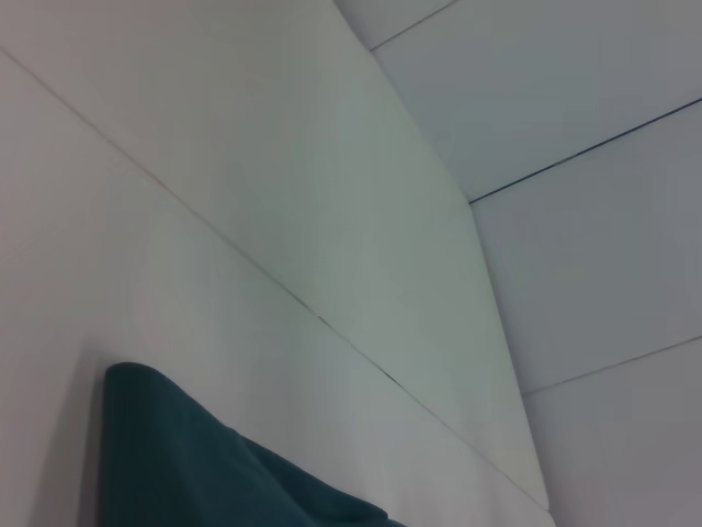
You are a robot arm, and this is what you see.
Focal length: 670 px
[INFO] measured distance the spot at (146, 104) to the blue shirt at (197, 473): 22.8 cm.
[INFO] farther object (the blue shirt at (197, 473) | the spot at (592, 253)): The spot at (592, 253).
[INFO] viewer distance to the spot at (527, 414): 101.8 cm.
